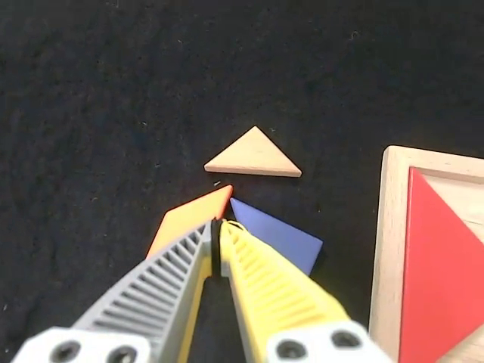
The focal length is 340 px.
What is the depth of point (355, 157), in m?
0.176
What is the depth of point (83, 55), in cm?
20.9
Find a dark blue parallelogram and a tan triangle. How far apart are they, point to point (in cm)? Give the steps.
Dark blue parallelogram: pixel (279, 237), depth ≈ 15.6 cm
Tan triangle: pixel (253, 155), depth ≈ 17.2 cm
Gap in the image plane ≈ 4.0 cm
Depth gap = 17.2 − 15.6 = 1.6 cm
Total distance = √(gap in the image plane² + depth gap²) = √(4.0² + 1.6²) = 4.3 cm
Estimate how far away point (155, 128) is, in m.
0.189
